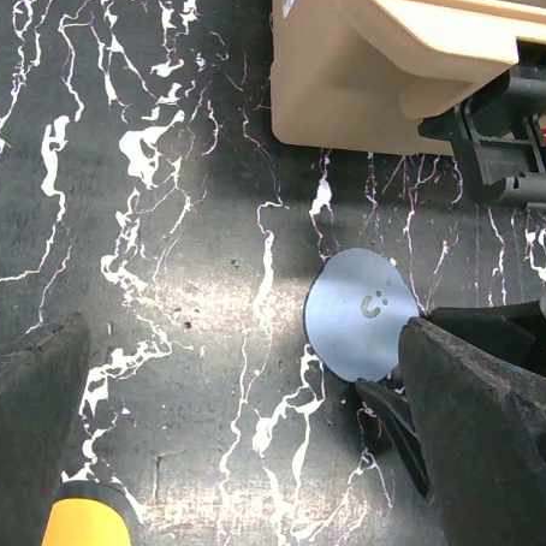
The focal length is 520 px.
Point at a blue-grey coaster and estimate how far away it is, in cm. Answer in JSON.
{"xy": [361, 306], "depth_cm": 35.2}
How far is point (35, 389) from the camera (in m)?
0.111
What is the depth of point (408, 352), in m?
0.142
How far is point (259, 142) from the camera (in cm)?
35.7
